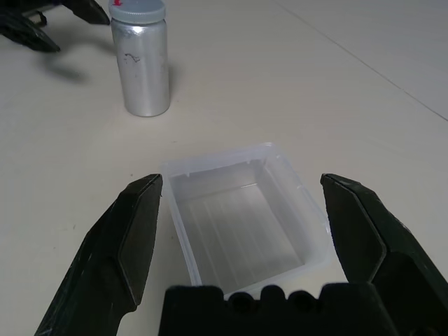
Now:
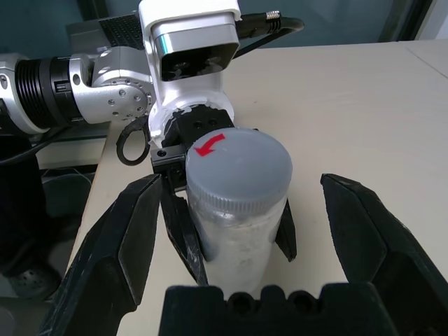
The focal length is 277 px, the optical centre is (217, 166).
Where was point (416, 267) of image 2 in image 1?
on the gripper
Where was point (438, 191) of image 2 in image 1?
[277, 79]
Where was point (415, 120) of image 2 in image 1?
[266, 39]
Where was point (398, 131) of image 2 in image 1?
[253, 46]
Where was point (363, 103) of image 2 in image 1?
[227, 29]
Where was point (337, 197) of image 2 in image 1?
on the gripper
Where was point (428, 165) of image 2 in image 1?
[272, 65]
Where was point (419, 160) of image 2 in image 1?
[266, 63]
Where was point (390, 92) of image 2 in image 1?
[250, 22]
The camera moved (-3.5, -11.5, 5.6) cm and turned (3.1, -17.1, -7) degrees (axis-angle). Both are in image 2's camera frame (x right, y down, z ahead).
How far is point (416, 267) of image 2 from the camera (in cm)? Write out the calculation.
Match in image 1: it moves with the camera, so can't triangulate
Estimated depth: about 6.9 cm
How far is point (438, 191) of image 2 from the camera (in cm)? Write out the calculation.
Match in image 1: (277, 79)
Lens distortion: too large to triangulate
Estimated depth: about 30.6 cm
